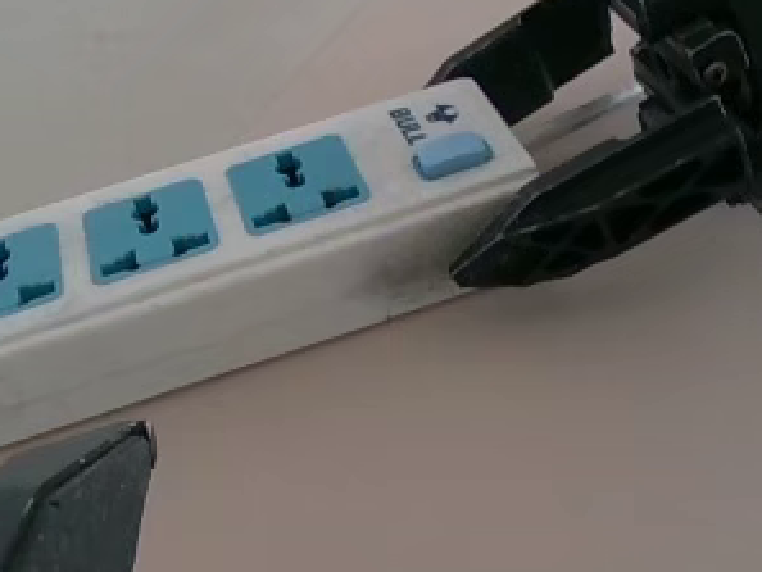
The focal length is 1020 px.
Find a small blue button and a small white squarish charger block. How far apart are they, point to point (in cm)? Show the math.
Small blue button: pixel (442, 157), depth: about 27.0 cm
Small white squarish charger block: pixel (42, 319), depth: about 25.5 cm
Gap in the image plane: about 11.1 cm
Depth gap = 27.0 - 25.5 = 1.5 cm
Distance = sqrt(gap in the image plane^2 + depth gap^2) = sqrt(11.1^2 + 1.5^2) = 11.2 cm
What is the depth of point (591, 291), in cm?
27.7
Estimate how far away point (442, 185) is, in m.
0.268
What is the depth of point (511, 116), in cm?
31.6
